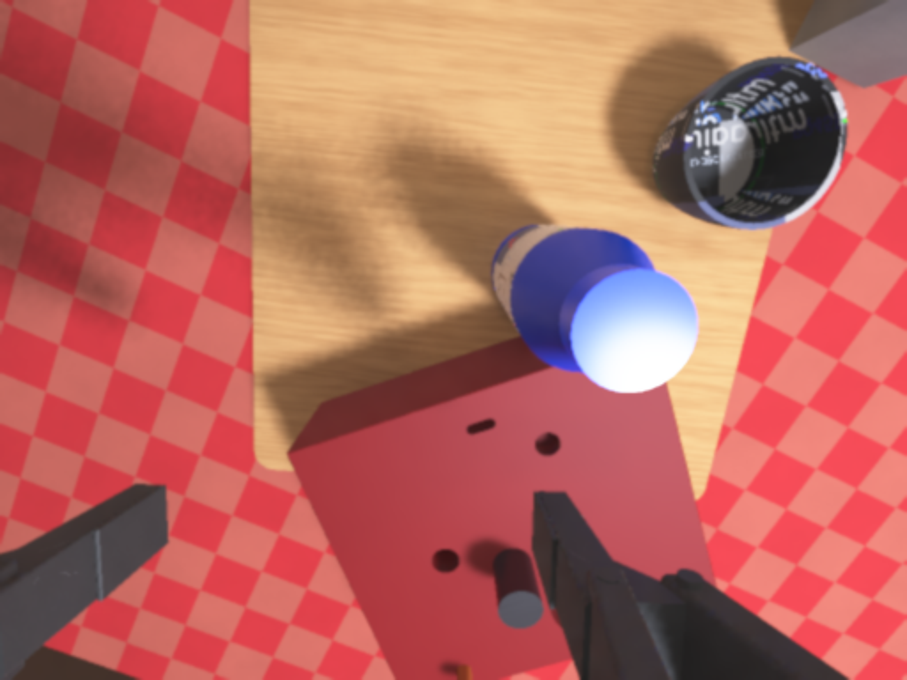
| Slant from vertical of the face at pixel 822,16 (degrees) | 0 deg |
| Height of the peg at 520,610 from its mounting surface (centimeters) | 2.5 centimetres |
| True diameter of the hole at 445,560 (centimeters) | 1.3 centimetres |
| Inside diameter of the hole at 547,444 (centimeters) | 1.1 centimetres |
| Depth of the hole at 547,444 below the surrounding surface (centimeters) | 1.0 centimetres |
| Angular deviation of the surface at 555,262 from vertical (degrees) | 22 deg |
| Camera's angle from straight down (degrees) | 15 deg |
